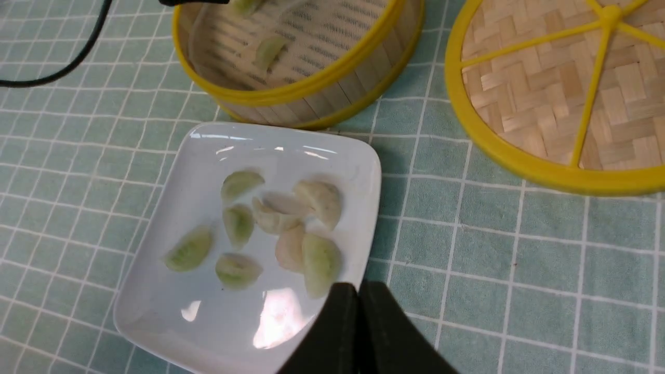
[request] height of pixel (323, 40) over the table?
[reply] 0.030 m
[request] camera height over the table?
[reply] 0.385 m
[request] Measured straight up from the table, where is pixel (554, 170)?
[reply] 0.017 m
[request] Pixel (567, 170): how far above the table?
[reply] 0.017 m
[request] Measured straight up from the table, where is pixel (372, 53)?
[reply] 0.054 m
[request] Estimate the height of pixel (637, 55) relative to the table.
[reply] 0.033 m
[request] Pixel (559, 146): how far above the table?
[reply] 0.020 m
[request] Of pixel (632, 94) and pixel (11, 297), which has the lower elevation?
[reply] Pixel (11, 297)
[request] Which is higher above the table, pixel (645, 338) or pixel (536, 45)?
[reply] Pixel (536, 45)
